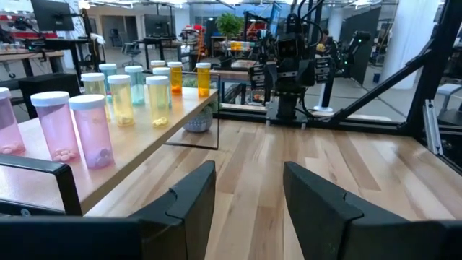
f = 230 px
The horizontal offset in the image from the tool tip to the white cap at (48, 98) is 6.3 inches to the left.
The TCP reaches the pink bottle at (87, 105) after a tool-frame translation of 5.0 inches to the left, 0.5 inches up and 3.3 inches forward.
Seen from the wrist camera, the white cap at (48, 98) sits off the gripper axis vertically, at 0.7 inches up.
Counting only the direction the gripper points, the white cap at (48, 98) is ahead of the jaw tips by 3.5 inches.
